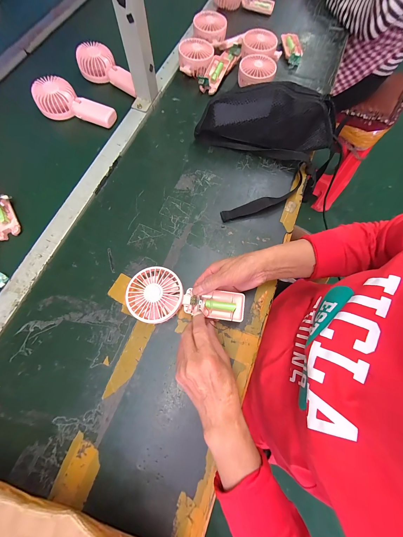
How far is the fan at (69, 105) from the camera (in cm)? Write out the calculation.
Endpoints: (32, 82), (109, 128)
Real size ≈ 19.9 cm
Size in pixels = √((109 - 32)² + (128 - 82)²) = 90 px
Focal length ≈ 200 px
Distance from the camera = focal length × real size / size in pixels = 200 × 19.9 / 90 = 44.2 cm
